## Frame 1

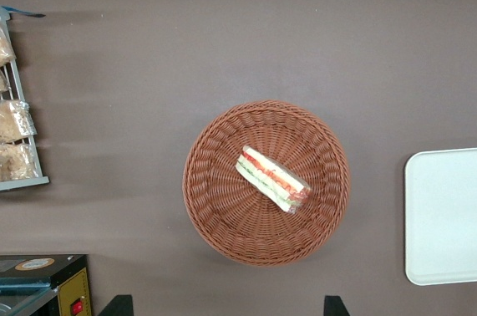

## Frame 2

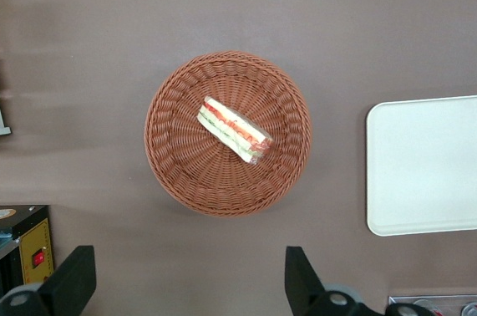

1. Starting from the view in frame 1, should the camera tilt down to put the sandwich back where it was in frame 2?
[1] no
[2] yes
2
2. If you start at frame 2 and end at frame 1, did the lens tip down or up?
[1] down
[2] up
2
